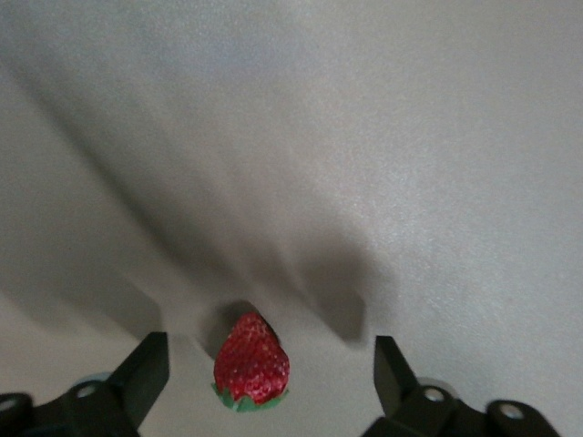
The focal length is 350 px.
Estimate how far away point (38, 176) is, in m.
0.134
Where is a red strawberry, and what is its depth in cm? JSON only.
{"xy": [252, 363], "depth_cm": 13.0}
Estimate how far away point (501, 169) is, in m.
0.139
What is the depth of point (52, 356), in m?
0.154
